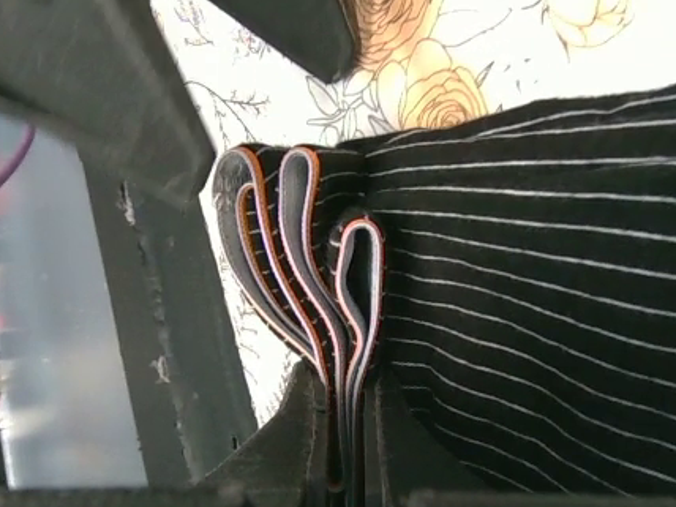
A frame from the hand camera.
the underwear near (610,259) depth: 10.4 cm.
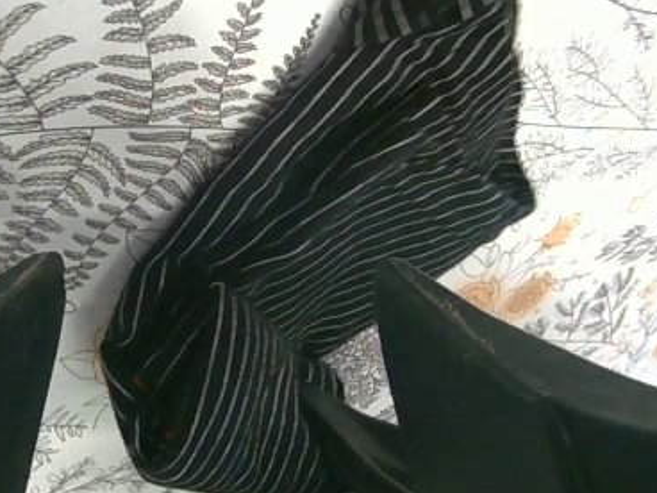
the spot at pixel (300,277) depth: 20.6 cm.
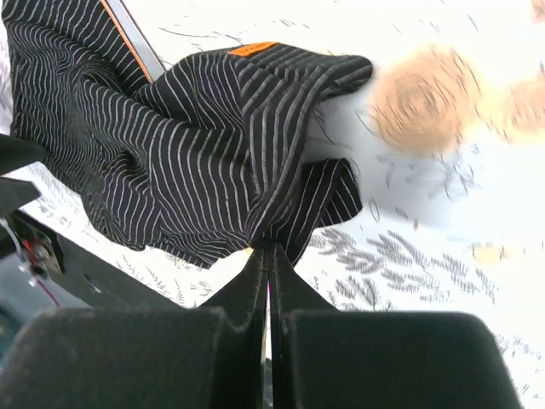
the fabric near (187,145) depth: 18.1 cm.
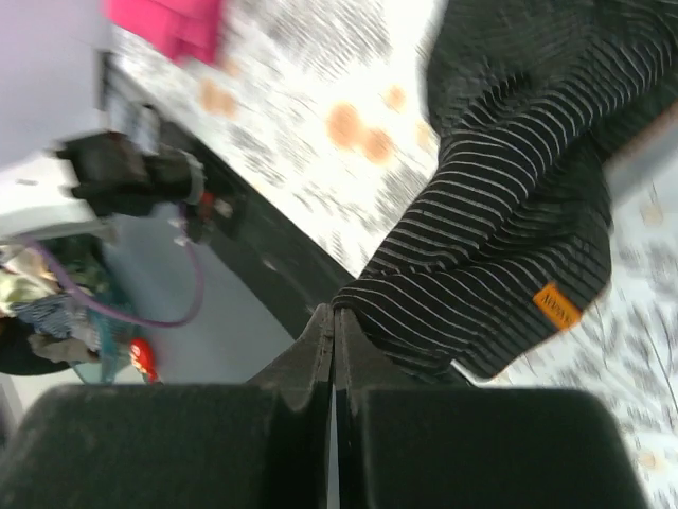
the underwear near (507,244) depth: 17.8 cm.
